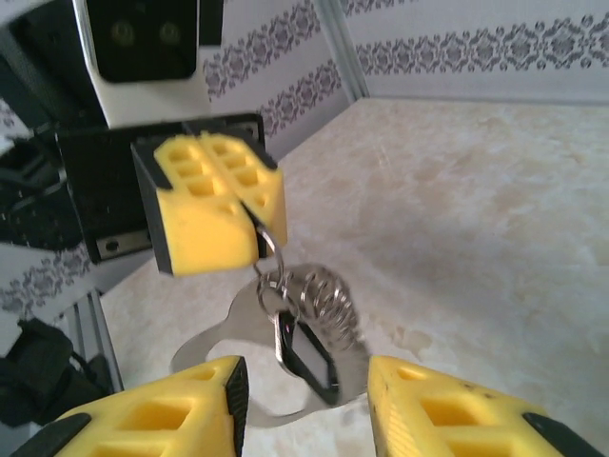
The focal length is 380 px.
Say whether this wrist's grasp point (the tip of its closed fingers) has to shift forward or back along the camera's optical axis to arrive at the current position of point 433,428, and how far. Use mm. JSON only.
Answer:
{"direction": "back", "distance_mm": 34}

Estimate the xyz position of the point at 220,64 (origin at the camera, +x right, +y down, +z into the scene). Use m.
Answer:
(-0.166, -0.331, 0.732)

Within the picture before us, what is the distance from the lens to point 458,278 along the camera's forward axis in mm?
395

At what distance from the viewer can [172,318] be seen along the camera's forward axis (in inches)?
21.68

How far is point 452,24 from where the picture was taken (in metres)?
0.633

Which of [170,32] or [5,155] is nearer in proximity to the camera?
[170,32]

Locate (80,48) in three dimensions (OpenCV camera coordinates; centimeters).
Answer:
(-12.2, -10.0, 20.1)

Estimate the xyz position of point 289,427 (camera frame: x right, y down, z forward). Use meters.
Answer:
(-0.014, 0.183, 0.349)

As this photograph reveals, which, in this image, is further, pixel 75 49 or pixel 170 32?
pixel 75 49

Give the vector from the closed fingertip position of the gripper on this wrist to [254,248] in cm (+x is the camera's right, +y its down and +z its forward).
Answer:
(-1.8, -3.0, 3.7)

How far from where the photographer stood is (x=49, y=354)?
40.3 cm

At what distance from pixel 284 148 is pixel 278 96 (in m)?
0.112

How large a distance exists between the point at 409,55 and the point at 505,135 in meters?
0.305

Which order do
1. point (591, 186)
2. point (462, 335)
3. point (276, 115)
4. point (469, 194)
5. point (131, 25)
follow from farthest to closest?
point (276, 115)
point (469, 194)
point (591, 186)
point (462, 335)
point (131, 25)

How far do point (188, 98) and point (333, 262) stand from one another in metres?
0.338

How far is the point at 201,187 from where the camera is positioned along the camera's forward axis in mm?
140

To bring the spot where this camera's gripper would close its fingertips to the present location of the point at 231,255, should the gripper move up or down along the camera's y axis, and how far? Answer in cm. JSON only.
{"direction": "up", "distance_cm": 2.7}

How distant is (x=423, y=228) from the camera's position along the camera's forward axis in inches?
18.62

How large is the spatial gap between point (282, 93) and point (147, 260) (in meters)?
0.456

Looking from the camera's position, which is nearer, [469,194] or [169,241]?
[169,241]

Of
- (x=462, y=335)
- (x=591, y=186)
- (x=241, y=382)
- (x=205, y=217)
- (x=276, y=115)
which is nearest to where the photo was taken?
(x=241, y=382)

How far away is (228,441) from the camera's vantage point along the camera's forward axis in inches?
2.98

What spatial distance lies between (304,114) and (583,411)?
2.472 feet

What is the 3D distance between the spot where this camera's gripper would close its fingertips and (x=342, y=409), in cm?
27.6

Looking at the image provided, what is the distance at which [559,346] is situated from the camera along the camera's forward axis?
11.97 inches

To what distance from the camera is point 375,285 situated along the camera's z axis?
43.6cm

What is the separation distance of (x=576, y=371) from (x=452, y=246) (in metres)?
0.176
